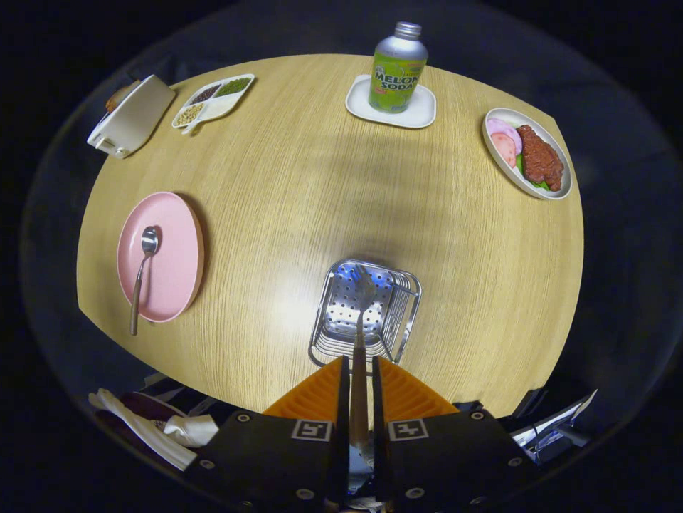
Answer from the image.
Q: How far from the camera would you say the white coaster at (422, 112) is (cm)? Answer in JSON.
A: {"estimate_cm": 27.5}
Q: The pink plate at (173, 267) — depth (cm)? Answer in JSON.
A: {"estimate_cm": 27.3}
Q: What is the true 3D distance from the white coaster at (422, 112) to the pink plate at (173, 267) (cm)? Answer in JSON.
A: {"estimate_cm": 44.8}
